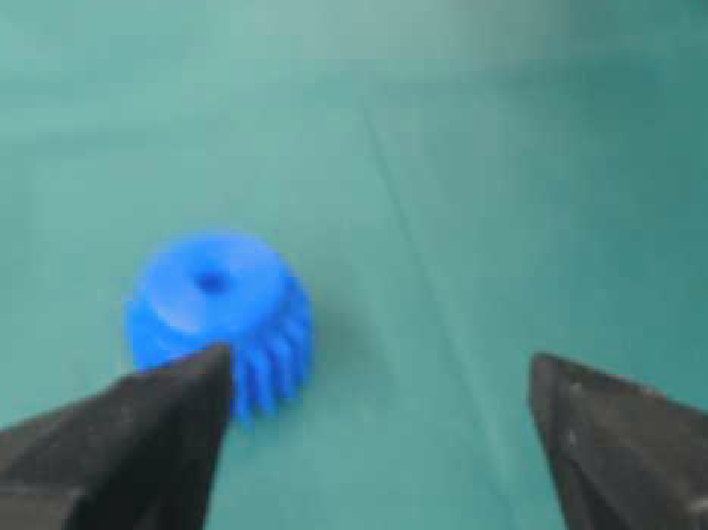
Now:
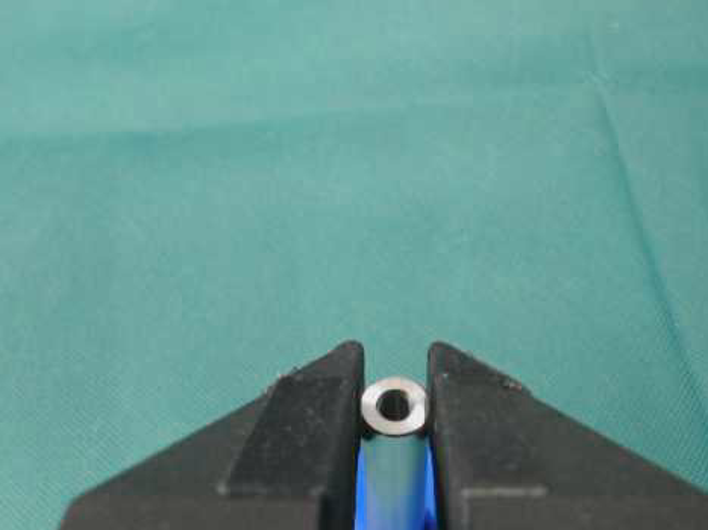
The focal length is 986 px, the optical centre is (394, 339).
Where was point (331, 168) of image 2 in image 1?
[183, 144]
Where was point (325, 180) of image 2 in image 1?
[179, 150]
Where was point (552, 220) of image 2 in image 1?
[328, 164]
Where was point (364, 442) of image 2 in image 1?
moved
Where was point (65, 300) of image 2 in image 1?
[5, 223]
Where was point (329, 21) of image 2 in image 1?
[182, 64]
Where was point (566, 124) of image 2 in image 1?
[338, 113]
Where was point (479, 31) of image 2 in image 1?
[283, 65]
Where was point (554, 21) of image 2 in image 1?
[332, 58]
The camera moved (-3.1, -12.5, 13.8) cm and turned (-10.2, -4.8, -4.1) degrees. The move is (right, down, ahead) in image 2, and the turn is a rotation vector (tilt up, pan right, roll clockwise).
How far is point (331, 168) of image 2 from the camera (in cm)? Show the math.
Same point in image 1: (183, 144)
Lens distortion: small
With the camera's turn undone = (183, 144) rotated by (10.2, 4.8, 4.1) degrees = (281, -55)
Shift in y = -55 - 168 = -223 px
Pixels from centre = -55 - 339 = -394 px
Depth = (focal length × move down - pixels from centre × move ahead) / shift = (986 × (-12.5) - (-394) × 13.8) / (-223) = (-12325 - (-5437.2)) / (-223) = -6887.8 / (-223) = 30.9 cm
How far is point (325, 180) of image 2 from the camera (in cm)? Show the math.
Same point in image 1: (179, 150)
Lens distortion: small
With the camera's turn undone = (179, 150) rotated by (10.2, 4.8, 4.1) degrees = (276, -49)
Shift in y = -49 - 180 = -229 px
Pixels from centre = -49 - 339 = -388 px
Depth = (focal length × move down - pixels from centre × move ahead) / shift = (986 × (-12.5) - (-388) × 13.8) / (-229) = (-12325 - (-5354.4)) / (-229) = -6970.6 / (-229) = 30.4 cm
